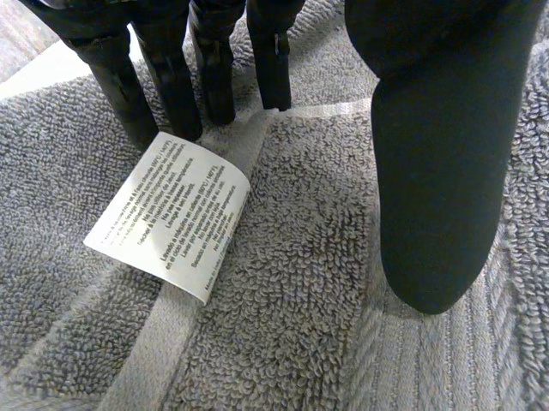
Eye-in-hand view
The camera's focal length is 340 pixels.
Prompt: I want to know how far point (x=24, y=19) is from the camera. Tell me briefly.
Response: 477 millimetres.

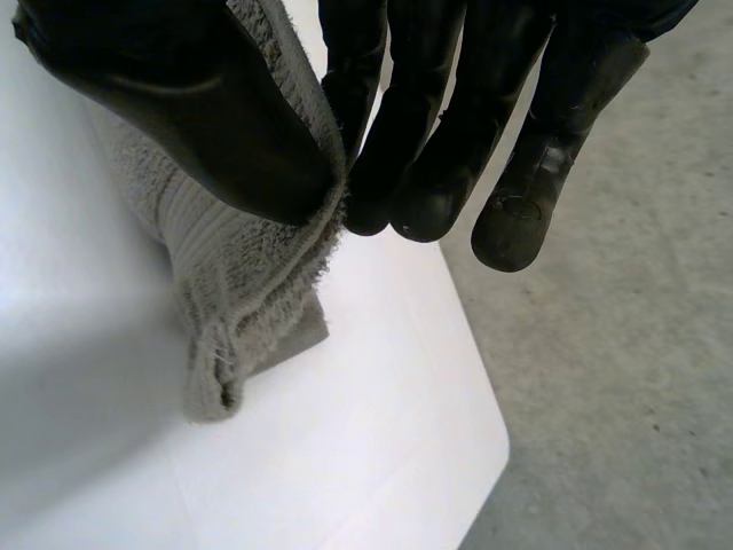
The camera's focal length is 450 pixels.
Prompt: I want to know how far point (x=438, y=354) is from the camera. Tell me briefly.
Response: 628 millimetres.

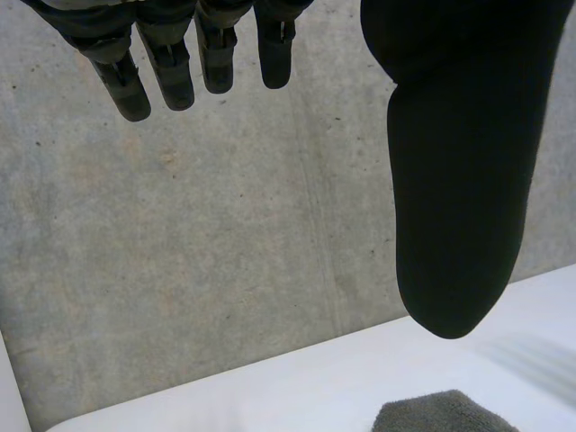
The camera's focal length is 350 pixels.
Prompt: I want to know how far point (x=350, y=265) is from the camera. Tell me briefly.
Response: 711 millimetres.

